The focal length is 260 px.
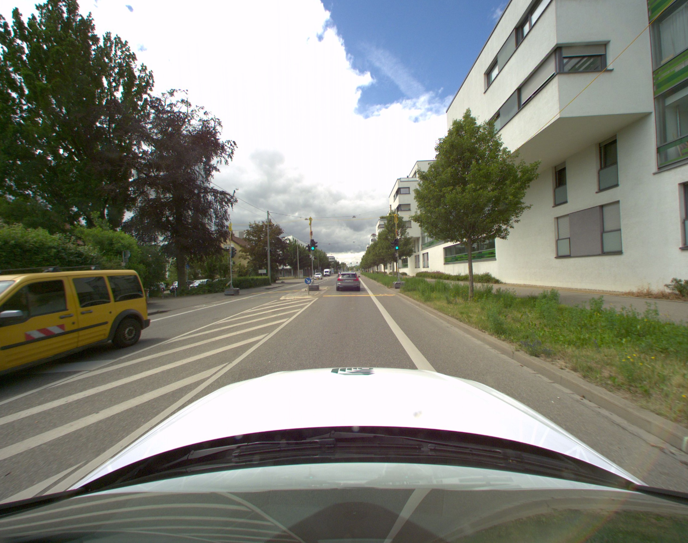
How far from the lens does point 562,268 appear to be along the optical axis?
1420 cm

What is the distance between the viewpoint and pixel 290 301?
1341cm

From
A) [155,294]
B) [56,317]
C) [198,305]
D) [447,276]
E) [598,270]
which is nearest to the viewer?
[56,317]

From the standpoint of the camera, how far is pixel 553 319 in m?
5.81

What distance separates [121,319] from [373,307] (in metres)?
7.81

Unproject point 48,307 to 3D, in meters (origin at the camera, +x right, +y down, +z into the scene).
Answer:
(-5.03, 0.61, 4.31)

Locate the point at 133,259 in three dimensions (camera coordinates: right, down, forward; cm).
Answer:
(-1157, -53, 1382)

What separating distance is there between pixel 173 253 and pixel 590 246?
94.0 feet

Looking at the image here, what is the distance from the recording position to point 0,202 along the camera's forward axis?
2234cm

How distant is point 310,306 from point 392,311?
11.9 ft

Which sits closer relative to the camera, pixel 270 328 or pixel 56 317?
pixel 56 317

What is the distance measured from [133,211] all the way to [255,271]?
20.1 metres

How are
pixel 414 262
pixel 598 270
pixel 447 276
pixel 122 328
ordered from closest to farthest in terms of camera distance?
1. pixel 122 328
2. pixel 598 270
3. pixel 447 276
4. pixel 414 262

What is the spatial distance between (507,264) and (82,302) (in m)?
22.3

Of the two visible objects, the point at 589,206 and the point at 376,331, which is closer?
the point at 376,331

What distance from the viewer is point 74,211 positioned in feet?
81.4

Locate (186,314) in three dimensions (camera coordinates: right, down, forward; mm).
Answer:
(-6938, 1892, 11013)

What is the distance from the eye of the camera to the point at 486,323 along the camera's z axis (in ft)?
20.0

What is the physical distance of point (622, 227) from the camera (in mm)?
10888

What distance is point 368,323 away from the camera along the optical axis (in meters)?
7.61

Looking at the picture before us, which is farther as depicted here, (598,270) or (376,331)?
(598,270)

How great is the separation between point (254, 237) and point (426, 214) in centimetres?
3716

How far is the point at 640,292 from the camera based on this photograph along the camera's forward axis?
9344 mm
